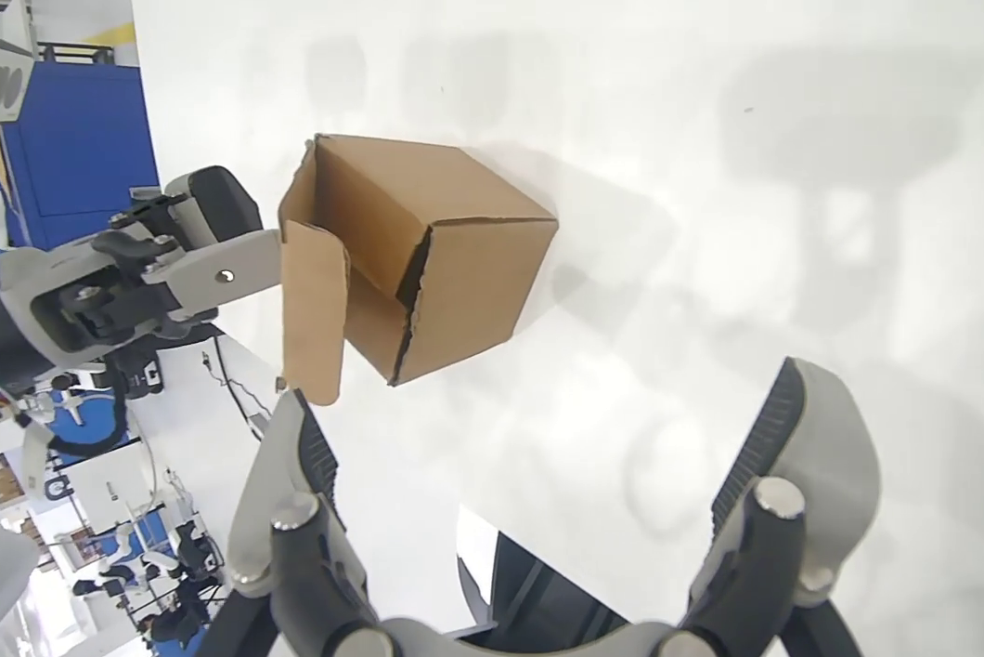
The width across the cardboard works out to 11.7 centimeters.
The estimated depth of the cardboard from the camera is 16.4 centimeters.
